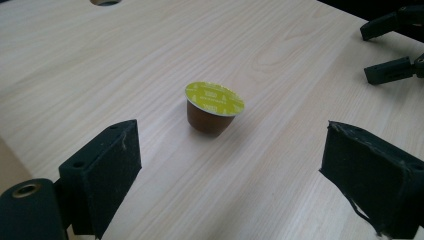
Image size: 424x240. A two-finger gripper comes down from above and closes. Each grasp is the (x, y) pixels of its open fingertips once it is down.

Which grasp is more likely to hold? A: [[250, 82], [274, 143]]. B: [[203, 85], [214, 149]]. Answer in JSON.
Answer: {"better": "B", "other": "misses"}

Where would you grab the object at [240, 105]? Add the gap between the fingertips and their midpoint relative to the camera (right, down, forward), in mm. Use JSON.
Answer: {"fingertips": [[173, 109], [251, 119]], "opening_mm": 76, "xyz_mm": [1, -5, 210]}

